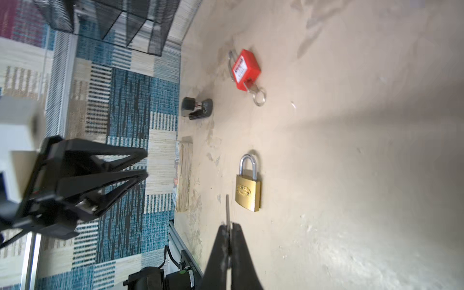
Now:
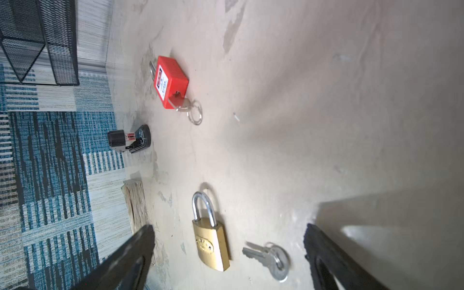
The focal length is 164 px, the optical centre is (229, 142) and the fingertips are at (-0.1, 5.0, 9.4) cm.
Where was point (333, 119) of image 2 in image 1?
[363, 120]
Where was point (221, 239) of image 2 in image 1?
[258, 190]
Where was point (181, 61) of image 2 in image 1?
[257, 56]
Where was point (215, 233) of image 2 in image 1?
[254, 184]
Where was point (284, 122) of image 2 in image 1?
[329, 116]
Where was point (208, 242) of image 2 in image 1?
[247, 189]
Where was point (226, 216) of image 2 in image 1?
[264, 176]
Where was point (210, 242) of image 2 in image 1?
[249, 189]
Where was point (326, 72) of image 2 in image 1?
[368, 87]
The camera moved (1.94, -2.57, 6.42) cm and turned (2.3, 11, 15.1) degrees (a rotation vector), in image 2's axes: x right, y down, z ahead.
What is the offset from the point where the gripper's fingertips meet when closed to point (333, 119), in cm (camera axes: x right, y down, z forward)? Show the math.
Match in image 1: (363, 120)
Lens distortion: small
Without the rotation = (363, 120) rotated by (-2.3, -11, -15.1) degrees = (309, 103)
Parallax in x = 309 − 333 = -24 px
Pixels from centre = 309 − 229 = 80 px
Depth = (focal length × move right − pixels from centre × move ahead) ÷ parallax = (164 × 1.94 − 80 × 6.42) ÷ (-24) = (318.16 − 513.6) ÷ (-24) = -195.44 ÷ (-24) = 8.1 cm
Right of the camera = (x − centre x) × depth ÷ focal length = (333 − 229) × 8.1 ÷ 164 = 5.1 cm
Down from the camera = (y − centre y) × depth ÷ focal length = (119 − 142) × 8.1 ÷ 164 = -1.1 cm
Offset = (right, down, depth) − fingertips = (5.1, -1.1, 8.1) − (-0.1, 5.0, 9.4) = (5.2, -6.1, -1.3) cm
Between the fingers? no
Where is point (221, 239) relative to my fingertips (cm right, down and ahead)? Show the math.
Match in image 1: (258, 190)
Lens distortion: small
Without the rotation = (258, 190) rotated by (-2.3, -11, -15.1) degrees = (239, 191)
Parallax in y = 191 − 239 = -48 px
Pixels from centre = 191 − 142 = 49 px
Depth = (focal length × move down − pixels from centre × move ahead) ÷ parallax = (164 × (-2.57) − 49 × 6.42) ÷ (-48) = (-421.48 − 314.58) ÷ (-48) = -736.06 ÷ (-48) = 15.3 cm
Right of the camera ≈ -0.7 cm
Down from the camera ≈ 8.4 cm
Offset = (right, down, depth) − fingertips = (-0.7, 8.4, 15.3) − (-0.1, 5.0, 9.4) = (-0.6, 3.4, 5.9) cm
Between the fingers? no
